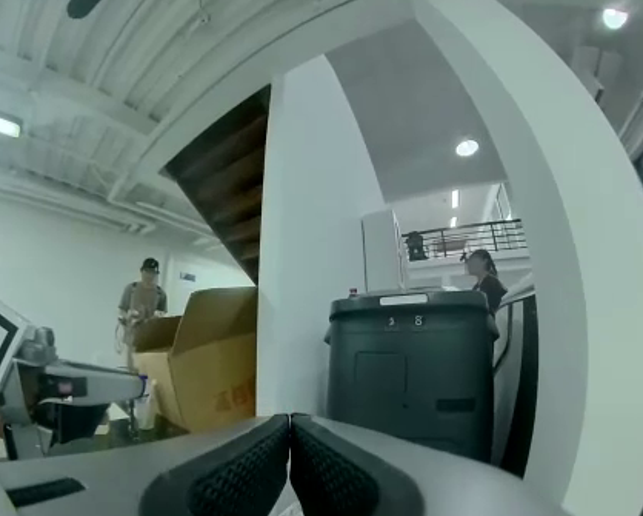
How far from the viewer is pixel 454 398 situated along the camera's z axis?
0.547 meters

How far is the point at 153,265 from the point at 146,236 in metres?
1.093

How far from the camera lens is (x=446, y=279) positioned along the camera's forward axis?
16.899 ft

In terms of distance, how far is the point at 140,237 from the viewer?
8.848ft

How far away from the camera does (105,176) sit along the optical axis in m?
1.953

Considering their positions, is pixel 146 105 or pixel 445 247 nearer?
pixel 146 105

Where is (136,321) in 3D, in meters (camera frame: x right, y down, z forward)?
(-1.845, 0.585, 1.830)

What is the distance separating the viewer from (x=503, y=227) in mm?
5095

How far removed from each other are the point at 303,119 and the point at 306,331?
120.1 centimetres

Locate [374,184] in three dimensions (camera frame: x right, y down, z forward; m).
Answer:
(0.738, -1.026, 3.204)

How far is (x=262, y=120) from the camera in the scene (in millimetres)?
1586

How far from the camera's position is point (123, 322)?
182.9cm

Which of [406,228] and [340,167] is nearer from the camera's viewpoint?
[340,167]

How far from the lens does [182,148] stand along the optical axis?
164.1 centimetres

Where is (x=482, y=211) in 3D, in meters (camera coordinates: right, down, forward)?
(4.151, -1.277, 5.537)

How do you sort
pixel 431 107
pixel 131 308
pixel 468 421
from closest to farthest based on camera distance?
1. pixel 468 421
2. pixel 131 308
3. pixel 431 107

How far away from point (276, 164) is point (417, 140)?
210.11 inches

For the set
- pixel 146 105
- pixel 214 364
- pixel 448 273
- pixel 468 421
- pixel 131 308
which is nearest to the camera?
pixel 468 421

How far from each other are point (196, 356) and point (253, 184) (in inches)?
69.00

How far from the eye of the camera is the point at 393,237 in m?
1.891

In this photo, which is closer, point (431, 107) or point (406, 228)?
point (431, 107)

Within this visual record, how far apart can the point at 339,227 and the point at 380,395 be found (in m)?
1.090

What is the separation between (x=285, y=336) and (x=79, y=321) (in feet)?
9.391
